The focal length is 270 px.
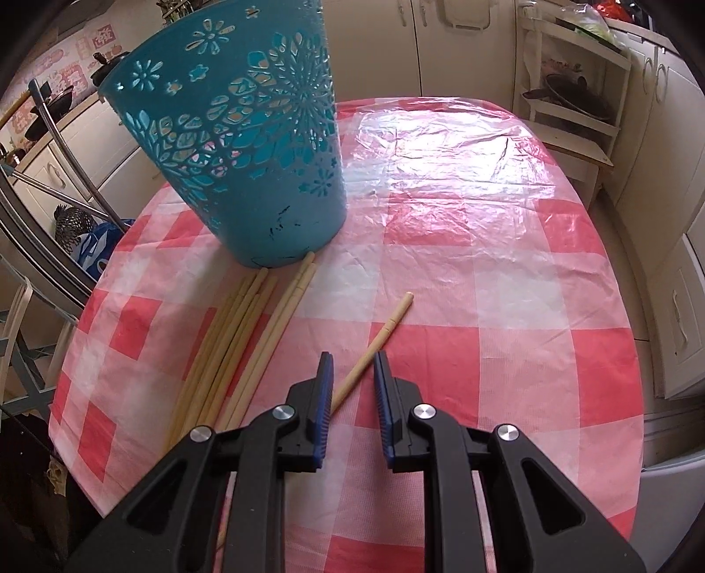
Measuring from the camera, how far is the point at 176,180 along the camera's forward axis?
0.360 feet

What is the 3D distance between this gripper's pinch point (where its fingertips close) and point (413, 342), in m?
0.03

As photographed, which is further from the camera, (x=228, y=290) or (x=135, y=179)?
(x=135, y=179)

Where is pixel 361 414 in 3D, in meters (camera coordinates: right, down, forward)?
(0.003, 0.055, 0.118)

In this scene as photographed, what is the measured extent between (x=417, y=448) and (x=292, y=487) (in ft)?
0.25

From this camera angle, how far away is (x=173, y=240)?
22.3 centimetres

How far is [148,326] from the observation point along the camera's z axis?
6.71 inches

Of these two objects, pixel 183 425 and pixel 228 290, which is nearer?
pixel 183 425

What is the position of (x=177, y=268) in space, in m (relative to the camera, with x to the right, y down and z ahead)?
(-0.154, -0.024, 0.199)

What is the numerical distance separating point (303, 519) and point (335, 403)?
6.2 centimetres

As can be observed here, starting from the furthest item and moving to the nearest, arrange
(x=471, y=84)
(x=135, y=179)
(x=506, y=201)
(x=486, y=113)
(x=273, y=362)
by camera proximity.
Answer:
(x=135, y=179) → (x=471, y=84) → (x=486, y=113) → (x=506, y=201) → (x=273, y=362)

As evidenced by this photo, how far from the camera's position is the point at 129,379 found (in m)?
0.15

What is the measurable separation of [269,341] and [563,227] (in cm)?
21.5

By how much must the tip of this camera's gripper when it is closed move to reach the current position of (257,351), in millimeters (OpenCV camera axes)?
(-54, -5, 12)

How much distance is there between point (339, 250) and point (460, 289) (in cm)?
8.0

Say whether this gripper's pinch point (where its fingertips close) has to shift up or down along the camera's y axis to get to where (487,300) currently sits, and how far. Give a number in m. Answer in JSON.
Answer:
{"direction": "up", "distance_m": 0.034}

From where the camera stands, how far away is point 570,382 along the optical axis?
100 millimetres

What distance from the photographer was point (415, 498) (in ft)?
0.30

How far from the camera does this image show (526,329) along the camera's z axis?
12.2 centimetres

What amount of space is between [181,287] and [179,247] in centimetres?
5.5

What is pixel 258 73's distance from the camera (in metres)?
0.08

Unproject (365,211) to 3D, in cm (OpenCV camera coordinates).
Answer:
(0.9, -6.1, 19.2)

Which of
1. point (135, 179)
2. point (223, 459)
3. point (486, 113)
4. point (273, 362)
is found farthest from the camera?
point (135, 179)

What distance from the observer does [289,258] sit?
0.17 m

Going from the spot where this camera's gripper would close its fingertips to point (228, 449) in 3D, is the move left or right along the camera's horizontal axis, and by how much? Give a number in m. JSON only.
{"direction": "left", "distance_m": 0.039}

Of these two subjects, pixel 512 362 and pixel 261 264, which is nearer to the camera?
pixel 512 362

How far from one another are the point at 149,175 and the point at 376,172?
124.9 cm
